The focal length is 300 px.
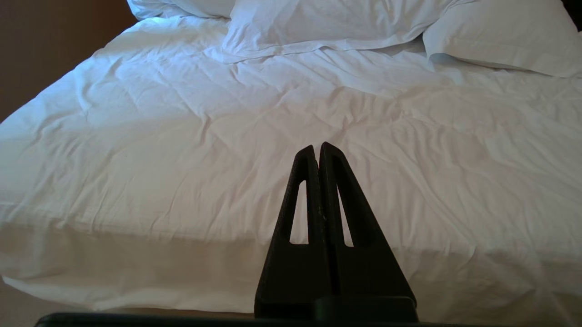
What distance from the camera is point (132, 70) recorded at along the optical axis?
852mm

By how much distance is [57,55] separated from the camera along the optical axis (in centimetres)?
166.1

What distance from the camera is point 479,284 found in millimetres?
475

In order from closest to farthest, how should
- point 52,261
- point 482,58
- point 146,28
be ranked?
point 52,261, point 482,58, point 146,28

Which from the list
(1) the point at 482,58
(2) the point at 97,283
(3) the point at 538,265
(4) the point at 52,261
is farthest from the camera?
(1) the point at 482,58

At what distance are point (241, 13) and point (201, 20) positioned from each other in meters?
0.298

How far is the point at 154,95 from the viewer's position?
0.752 metres

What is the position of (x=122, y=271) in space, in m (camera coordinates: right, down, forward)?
(-0.348, 0.218, 0.600)

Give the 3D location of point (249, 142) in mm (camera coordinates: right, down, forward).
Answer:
(-87, -49, 608)

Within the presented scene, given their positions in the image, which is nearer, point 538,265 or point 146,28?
point 538,265

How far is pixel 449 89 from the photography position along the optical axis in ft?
2.451

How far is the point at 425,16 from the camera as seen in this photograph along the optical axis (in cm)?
87.1

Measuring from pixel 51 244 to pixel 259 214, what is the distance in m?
0.421

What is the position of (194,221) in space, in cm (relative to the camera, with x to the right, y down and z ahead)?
(-16.4, 9.2, 49.4)

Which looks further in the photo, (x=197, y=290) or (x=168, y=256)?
(x=197, y=290)

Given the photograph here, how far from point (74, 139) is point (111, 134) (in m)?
0.076

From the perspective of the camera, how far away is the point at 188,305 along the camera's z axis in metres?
0.615

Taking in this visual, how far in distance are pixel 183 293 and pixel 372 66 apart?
0.765 meters

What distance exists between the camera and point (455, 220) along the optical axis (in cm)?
47.3

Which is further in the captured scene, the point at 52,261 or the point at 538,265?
the point at 52,261

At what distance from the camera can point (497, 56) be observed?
2.608 ft

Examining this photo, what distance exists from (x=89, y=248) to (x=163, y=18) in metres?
0.997

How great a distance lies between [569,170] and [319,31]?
71.5 cm
